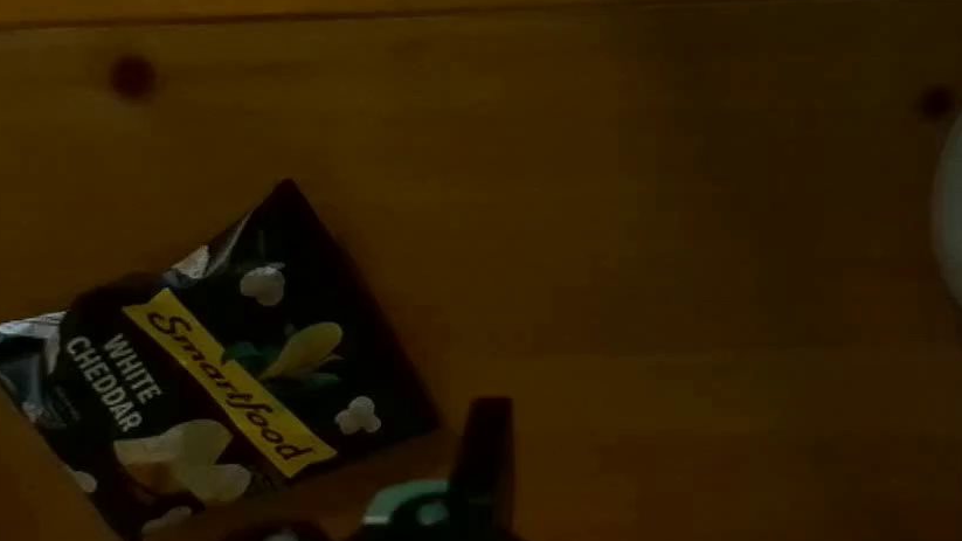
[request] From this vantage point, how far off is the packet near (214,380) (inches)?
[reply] Approximately 14.5 inches.
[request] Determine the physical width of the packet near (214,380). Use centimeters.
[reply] 14.5 centimeters
